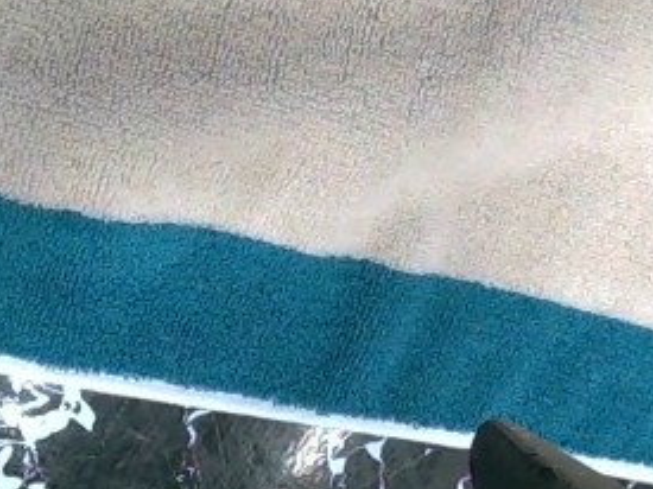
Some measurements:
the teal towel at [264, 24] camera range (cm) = 21.7
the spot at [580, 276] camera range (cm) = 27.2
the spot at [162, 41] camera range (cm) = 21.0
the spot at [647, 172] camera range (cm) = 26.5
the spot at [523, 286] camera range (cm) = 26.6
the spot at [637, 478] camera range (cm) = 30.8
